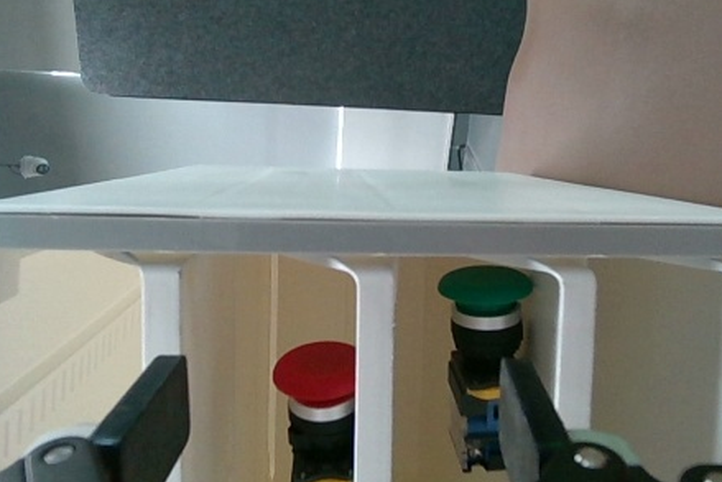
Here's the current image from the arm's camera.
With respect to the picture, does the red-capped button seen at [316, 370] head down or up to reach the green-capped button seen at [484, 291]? Up.
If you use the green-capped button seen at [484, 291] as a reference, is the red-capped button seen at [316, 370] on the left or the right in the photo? Left.
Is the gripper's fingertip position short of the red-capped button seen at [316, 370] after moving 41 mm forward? Yep.
